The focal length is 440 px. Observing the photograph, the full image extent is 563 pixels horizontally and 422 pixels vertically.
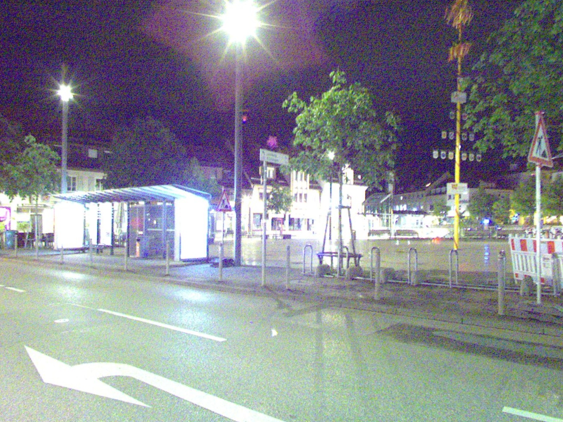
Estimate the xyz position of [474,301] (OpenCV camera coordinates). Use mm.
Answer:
(3412, 1567, 8109)

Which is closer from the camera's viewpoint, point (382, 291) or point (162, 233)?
point (382, 291)

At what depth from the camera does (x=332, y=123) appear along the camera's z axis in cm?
1144

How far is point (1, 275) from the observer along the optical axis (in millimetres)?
11850

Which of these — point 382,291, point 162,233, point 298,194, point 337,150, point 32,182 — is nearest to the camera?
point 382,291

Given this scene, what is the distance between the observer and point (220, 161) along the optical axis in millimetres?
53890

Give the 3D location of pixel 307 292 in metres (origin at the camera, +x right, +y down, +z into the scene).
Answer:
(0.52, 1.62, 9.01)

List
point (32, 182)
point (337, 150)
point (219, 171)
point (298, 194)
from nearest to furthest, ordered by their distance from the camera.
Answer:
point (337, 150) < point (32, 182) < point (219, 171) < point (298, 194)

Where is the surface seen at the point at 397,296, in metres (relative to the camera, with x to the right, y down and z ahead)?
(2.19, 1.59, 8.54)

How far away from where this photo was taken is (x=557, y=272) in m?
8.94

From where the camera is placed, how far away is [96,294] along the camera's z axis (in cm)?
887

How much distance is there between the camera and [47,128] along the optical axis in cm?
4023

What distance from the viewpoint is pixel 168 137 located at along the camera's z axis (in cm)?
3210

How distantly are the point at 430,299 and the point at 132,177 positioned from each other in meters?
27.6

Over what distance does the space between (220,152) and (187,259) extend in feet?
139

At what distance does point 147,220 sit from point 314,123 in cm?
888

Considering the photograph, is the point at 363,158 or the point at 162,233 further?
the point at 162,233

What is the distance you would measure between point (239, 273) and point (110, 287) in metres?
3.48

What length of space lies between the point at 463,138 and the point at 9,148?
26140 millimetres

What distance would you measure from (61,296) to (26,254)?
1412 centimetres

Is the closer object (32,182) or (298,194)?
(32,182)

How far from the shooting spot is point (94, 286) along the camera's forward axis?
10.2 meters

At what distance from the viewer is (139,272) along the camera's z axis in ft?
40.5
